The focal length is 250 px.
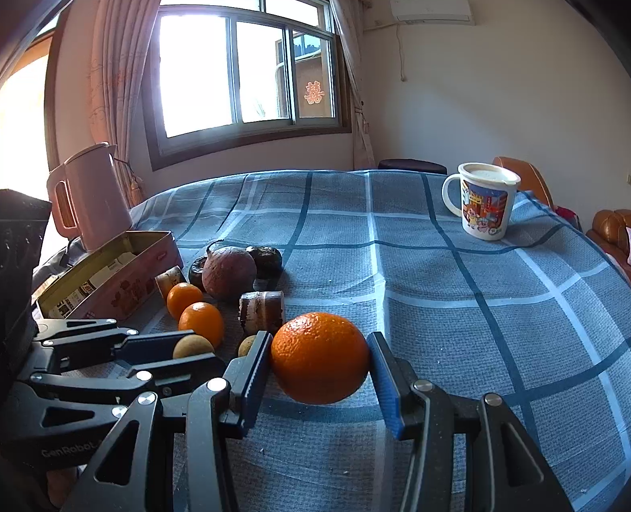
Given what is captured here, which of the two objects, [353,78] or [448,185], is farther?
[353,78]

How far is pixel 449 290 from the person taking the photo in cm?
21.0

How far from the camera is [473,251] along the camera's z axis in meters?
0.269

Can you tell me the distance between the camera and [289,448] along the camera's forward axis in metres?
0.102

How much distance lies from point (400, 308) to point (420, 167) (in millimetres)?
1893

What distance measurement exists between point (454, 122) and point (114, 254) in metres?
2.484

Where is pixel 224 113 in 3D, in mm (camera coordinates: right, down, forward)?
(-575, -912, 1298)

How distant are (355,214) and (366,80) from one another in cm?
245.1

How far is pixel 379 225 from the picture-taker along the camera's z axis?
1.117ft

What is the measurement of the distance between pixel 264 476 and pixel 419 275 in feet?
0.703

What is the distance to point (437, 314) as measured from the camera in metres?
0.184

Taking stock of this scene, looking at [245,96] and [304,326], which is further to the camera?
[245,96]

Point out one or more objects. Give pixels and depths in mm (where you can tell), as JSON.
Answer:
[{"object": "mug", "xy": [482, 206], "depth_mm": 273}, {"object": "orange", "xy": [320, 357], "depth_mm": 92}, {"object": "pink jug", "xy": [92, 196]}, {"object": "blue checked tablecloth", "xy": [456, 302], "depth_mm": 194}]

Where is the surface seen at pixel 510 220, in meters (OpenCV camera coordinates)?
(0.307, -0.062, 0.296)

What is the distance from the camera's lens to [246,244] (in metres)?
0.321

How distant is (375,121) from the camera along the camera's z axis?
2254mm

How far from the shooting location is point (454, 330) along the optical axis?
0.545 ft

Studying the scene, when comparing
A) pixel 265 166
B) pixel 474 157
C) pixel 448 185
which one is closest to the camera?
pixel 448 185
